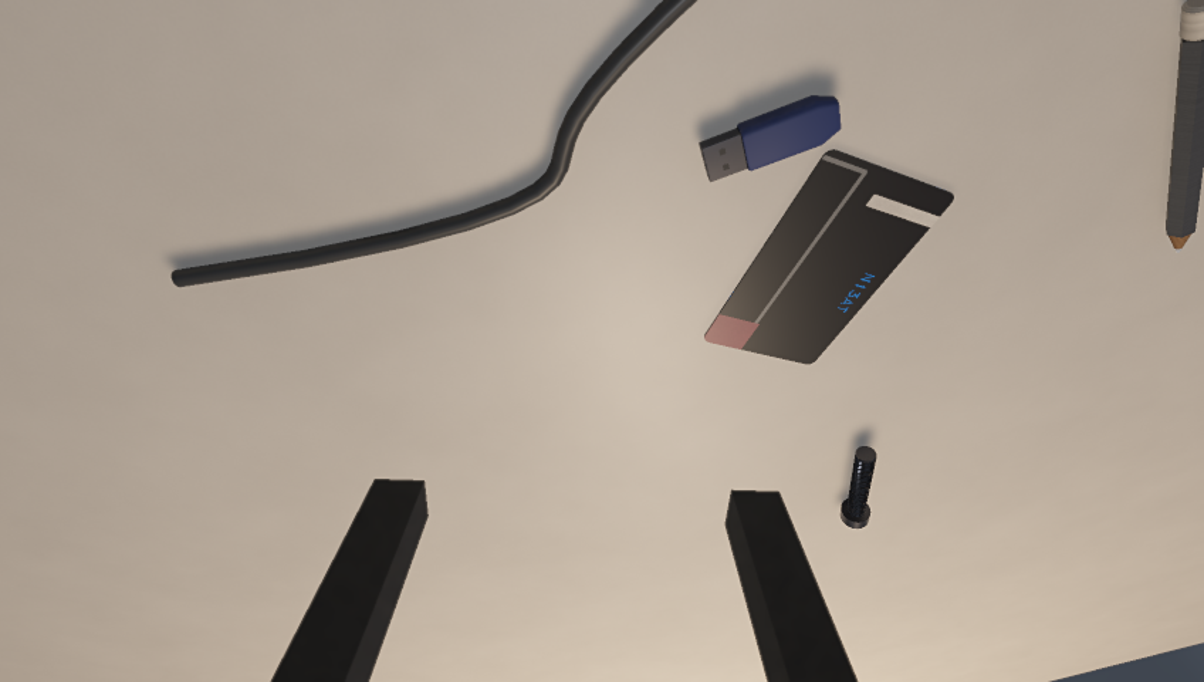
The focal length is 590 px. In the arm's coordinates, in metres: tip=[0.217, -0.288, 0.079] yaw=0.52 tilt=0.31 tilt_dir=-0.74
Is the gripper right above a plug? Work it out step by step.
Plug: at (771, 137)
Spot straight below the gripper: (559, 234)
Gap right in the image ≈ 0.061 m
Gap up in the image ≈ 0.038 m
Image right, in the arm's axes = (cos(yaw), sin(yaw)) = (cos(0.52), sin(0.52)) = (0.868, 0.497)
Image up, in the arm's axes = (-sin(yaw), cos(yaw)) = (-0.497, 0.868)
Move = gap right × image right + gap up × image up = 0.061 × (0.868, 0.497) + 0.038 × (-0.497, 0.868) = (0.034, 0.063) m
Goal = tip + move = (0.217, -0.288) + (0.034, 0.063) = (0.251, -0.225) m
Distance to move = √(0.034² + 0.063²) = 0.072 m
Lined up (within 0.02 m)? 0.072 ≥ 0.02, so no
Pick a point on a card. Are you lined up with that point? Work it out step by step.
Card: at (827, 257)
Spot straight below the gripper: (559, 234)
Gap right in the image ≈ 0.097 m
Gap up in the image ≈ -0.010 m
Image right, in the arm's axes = (cos(yaw), sin(yaw)) = (cos(0.52), sin(0.52)) = (0.868, 0.497)
Image up, in the arm's axes = (-sin(yaw), cos(yaw)) = (-0.497, 0.868)
Move = gap right × image right + gap up × image up = 0.097 × (0.868, 0.497) + (-0.010) × (-0.497, 0.868) = (0.089, 0.040) m
Goal = tip + move = (0.217, -0.288) + (0.089, 0.040) = (0.306, -0.248) m
Distance to move = √(0.089² + 0.040²) = 0.098 m
Lined up (within 0.02 m)? 0.098 ≥ 0.02, so no
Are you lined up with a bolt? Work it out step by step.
Bolt: at (859, 489)
Spot straight below the gripper: (559, 234)
Gap right in the image ≈ 0.156 m
Gap up in the image ≈ -0.152 m
Image right, in the arm's axes = (cos(yaw), sin(yaw)) = (cos(0.52), sin(0.52)) = (0.868, 0.497)
Image up, in the arm's axes = (-sin(yaw), cos(yaw)) = (-0.497, 0.868)
Move = gap right × image right + gap up × image up = 0.156 × (0.868, 0.497) + (-0.152) × (-0.497, 0.868) = (0.211, -0.054) m
Goal = tip + move = (0.217, -0.288) + (0.211, -0.054) = (0.428, -0.342) m
Distance to move = √(0.211² + (-0.054)²) = 0.218 m
Lined up (within 0.02 m)? 0.218 ≥ 0.02, so no
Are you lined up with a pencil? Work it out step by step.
Pencil: at (1187, 128)
Spot straight below the gripper: (559, 234)
Gap right in the image ≈ 0.194 m
Gap up in the image ≈ 0.041 m
Image right, in the arm's axes = (cos(yaw), sin(yaw)) = (cos(0.52), sin(0.52)) = (0.868, 0.497)
Image up, in the arm's axes = (-sin(yaw), cos(yaw)) = (-0.497, 0.868)
Move = gap right × image right + gap up × image up = 0.194 × (0.868, 0.497) + 0.041 × (-0.497, 0.868) = (0.148, 0.132) m
Goal = tip + move = (0.217, -0.288) + (0.148, 0.132) = (0.365, -0.156) m
Distance to move = √(0.148² + 0.132²) = 0.198 m
Lined up (within 0.02 m)? 0.198 ≥ 0.02, so no
